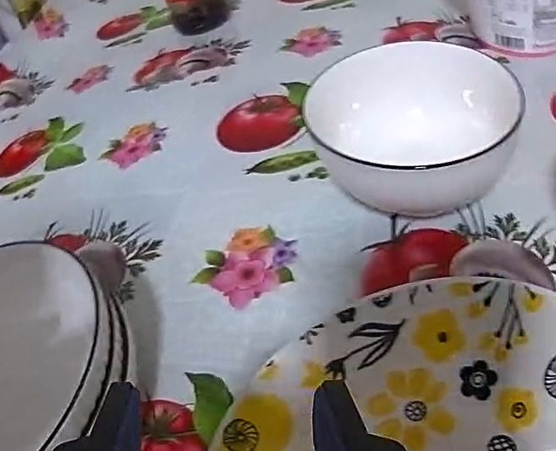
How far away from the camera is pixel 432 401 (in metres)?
0.205

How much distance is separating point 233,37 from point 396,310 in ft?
1.272

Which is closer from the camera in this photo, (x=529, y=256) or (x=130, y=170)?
(x=529, y=256)

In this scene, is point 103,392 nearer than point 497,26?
Yes

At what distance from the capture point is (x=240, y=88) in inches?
16.89

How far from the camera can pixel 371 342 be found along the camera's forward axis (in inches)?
7.99

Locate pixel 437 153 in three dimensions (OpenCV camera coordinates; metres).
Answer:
(0.099, -0.045, 0.312)

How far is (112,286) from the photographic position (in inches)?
12.21

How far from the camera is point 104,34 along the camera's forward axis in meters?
0.624

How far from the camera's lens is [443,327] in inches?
7.89

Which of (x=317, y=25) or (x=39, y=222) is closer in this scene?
(x=39, y=222)

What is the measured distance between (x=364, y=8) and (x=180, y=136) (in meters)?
0.234

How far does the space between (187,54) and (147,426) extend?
1.249 feet

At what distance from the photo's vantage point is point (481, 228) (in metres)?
0.272

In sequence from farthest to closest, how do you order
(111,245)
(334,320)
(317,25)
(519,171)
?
1. (317,25)
2. (111,245)
3. (519,171)
4. (334,320)

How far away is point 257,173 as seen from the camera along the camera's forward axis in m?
0.348

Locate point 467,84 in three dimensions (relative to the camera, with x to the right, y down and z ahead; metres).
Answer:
(0.112, -0.083, 0.287)

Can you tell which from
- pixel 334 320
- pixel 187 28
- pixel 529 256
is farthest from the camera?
pixel 187 28

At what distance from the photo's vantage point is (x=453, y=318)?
19.8cm

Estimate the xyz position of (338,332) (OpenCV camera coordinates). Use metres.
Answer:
(0.024, 0.042, 0.201)

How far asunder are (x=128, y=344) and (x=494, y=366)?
16.5cm

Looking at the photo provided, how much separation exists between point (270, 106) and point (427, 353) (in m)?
0.251

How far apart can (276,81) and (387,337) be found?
0.903 feet
